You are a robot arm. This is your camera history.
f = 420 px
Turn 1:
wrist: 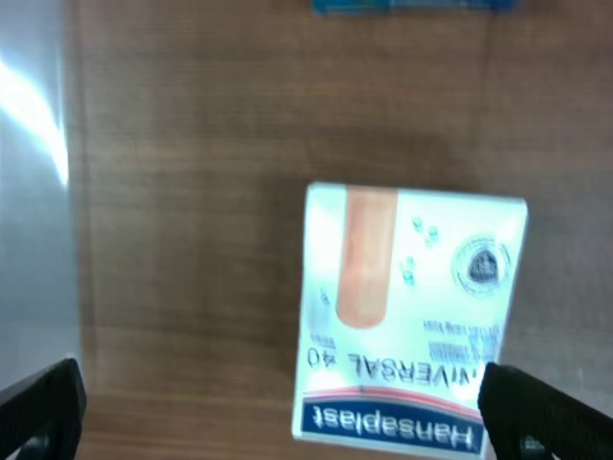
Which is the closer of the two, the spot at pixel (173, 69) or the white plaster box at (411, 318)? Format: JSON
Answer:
{"estimate": "white plaster box at (411, 318)"}
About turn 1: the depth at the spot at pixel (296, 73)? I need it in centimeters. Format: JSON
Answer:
{"estimate_cm": 19.2}
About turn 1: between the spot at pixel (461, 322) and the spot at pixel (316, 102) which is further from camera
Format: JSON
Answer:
{"estimate": "spot at pixel (316, 102)"}
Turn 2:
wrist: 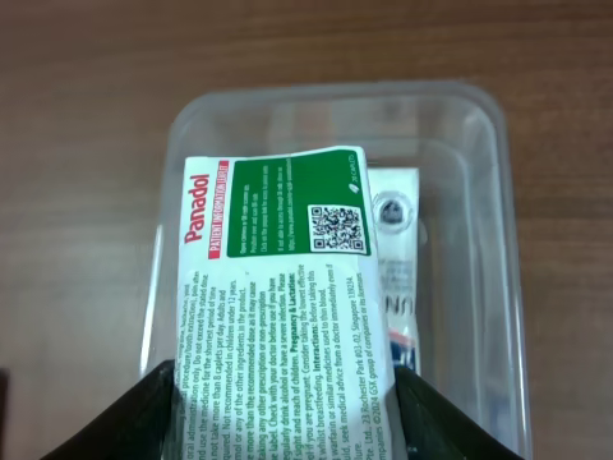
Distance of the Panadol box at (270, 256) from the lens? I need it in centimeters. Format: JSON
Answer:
{"estimate_cm": 9.4}
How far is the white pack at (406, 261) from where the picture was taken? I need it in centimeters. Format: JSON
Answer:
{"estimate_cm": 20.8}
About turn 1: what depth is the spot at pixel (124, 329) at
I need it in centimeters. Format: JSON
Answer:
{"estimate_cm": 21.3}
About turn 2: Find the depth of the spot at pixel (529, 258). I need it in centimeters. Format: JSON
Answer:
{"estimate_cm": 23.8}
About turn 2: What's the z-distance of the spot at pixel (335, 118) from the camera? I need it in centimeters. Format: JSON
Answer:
{"estimate_cm": 18.4}
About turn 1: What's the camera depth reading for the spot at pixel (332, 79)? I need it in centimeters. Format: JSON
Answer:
{"estimate_cm": 19.1}
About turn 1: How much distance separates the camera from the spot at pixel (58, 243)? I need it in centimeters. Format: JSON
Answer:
{"estimate_cm": 20.9}
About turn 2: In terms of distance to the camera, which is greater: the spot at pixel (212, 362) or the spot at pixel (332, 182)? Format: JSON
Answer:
{"estimate": "spot at pixel (332, 182)"}
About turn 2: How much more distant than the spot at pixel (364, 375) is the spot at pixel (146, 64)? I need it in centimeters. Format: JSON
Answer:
{"estimate_cm": 22.6}
